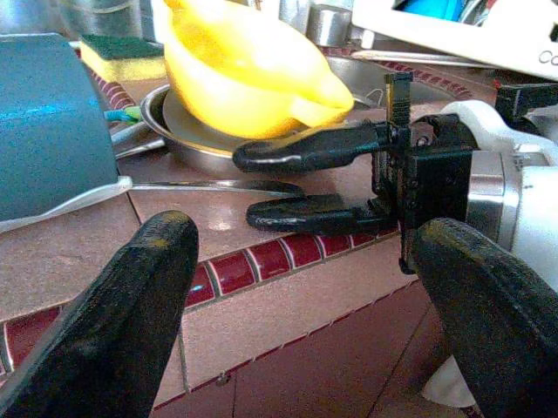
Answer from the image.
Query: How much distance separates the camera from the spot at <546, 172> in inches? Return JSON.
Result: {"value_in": 4.8}
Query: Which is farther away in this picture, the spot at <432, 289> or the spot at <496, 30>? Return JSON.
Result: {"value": "spot at <496, 30>"}
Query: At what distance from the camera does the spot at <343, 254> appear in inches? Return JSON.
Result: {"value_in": 7.5}
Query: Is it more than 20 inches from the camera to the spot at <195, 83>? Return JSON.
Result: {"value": false}
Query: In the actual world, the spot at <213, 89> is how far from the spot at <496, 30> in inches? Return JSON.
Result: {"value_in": 19.4}
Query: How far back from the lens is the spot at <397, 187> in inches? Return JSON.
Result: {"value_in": 6.7}
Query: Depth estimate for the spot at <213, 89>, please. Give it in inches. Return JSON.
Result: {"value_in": 7.7}
